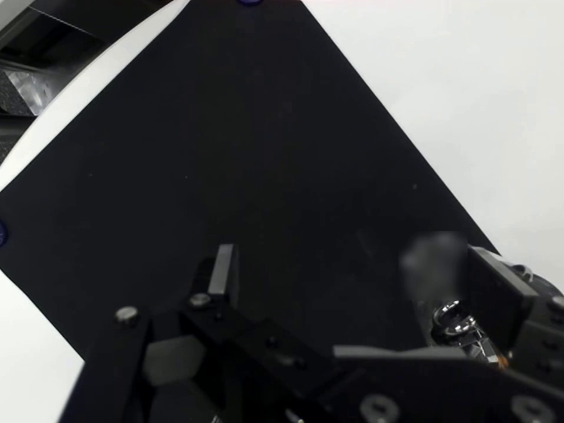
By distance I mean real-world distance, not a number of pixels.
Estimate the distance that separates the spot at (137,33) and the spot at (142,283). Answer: roughly 223 mm
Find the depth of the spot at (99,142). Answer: roughly 378 mm
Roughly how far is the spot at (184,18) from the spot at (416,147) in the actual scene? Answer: roughly 219 mm
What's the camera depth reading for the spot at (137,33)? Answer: roughly 355 mm
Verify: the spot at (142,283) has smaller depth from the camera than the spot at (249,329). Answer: no
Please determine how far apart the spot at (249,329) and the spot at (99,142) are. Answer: roughly 333 mm
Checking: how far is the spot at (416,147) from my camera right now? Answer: roughly 357 mm
